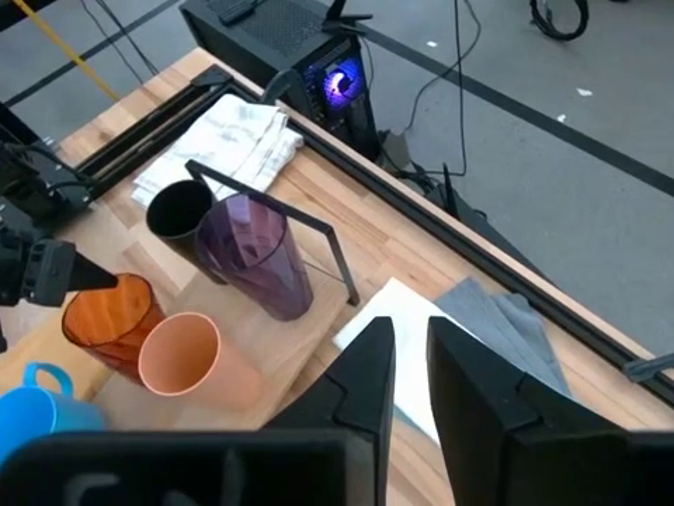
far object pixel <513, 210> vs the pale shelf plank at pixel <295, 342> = Pixel <513, 210>.
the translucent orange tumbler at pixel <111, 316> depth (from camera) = 0.5 metres.
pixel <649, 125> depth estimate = 1.7 metres.
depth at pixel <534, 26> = 2.1 metres.
